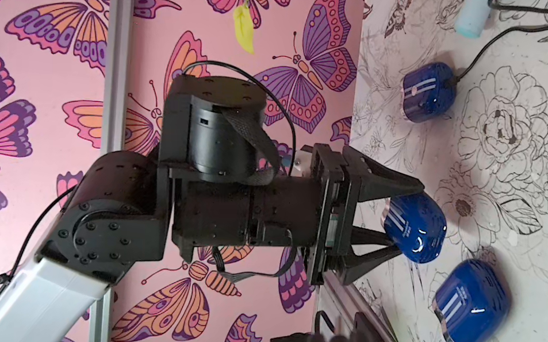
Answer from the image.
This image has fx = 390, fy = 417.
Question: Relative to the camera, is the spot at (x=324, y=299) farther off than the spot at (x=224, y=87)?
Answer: Yes

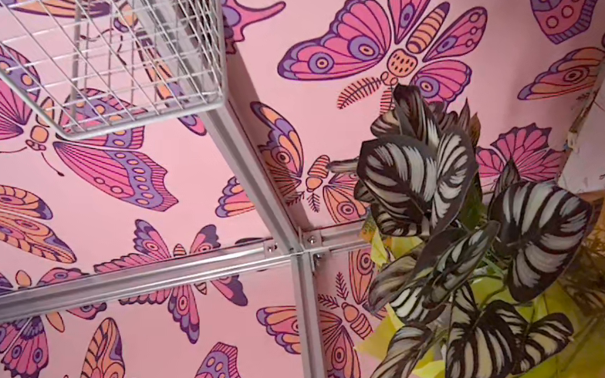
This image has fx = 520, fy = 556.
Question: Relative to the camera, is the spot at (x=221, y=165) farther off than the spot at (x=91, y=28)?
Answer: Yes

